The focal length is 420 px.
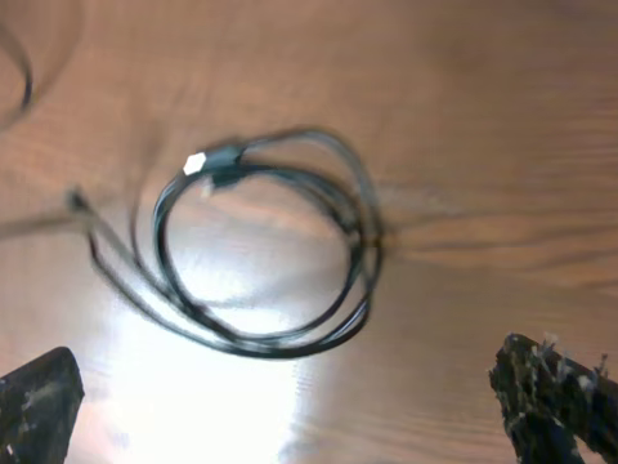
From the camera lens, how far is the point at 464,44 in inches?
12.32

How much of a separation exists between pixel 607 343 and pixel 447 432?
0.470ft

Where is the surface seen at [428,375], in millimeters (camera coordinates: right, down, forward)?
(98, 119, 356)

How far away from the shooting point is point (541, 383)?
83mm

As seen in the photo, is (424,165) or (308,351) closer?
(424,165)

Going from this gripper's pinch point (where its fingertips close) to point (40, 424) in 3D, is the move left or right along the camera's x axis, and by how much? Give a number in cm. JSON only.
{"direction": "left", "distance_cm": 4.5}

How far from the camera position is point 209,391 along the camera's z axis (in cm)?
36.8

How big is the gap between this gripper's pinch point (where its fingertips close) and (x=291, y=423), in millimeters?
306

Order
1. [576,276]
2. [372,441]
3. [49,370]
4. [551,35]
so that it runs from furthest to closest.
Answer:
[372,441]
[576,276]
[551,35]
[49,370]

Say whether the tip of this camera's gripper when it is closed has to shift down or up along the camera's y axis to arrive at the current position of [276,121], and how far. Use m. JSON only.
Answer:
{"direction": "up", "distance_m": 0.121}

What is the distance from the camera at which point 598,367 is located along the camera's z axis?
34.8 centimetres

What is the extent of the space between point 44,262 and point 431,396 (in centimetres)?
35.7

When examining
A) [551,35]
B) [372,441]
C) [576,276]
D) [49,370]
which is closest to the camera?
[49,370]

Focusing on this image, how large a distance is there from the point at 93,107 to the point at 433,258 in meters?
0.302

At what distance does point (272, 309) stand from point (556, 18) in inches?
11.90

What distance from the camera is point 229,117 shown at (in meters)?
0.327

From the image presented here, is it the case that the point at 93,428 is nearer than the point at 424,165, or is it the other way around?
the point at 424,165

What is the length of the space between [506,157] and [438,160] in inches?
1.95

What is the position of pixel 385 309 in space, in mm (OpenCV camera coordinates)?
(62, 64, 348)

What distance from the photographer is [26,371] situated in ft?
0.244

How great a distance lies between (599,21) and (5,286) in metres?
0.523

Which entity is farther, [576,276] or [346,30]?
[576,276]

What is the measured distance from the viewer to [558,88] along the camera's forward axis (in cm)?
31.5

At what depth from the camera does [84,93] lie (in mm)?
328

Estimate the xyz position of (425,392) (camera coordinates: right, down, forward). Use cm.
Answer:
(9.7, 13.4, 35.9)

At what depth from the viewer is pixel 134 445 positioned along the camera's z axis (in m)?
0.381

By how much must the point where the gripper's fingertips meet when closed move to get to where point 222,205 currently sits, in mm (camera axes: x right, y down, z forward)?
(-64, -56, 245)
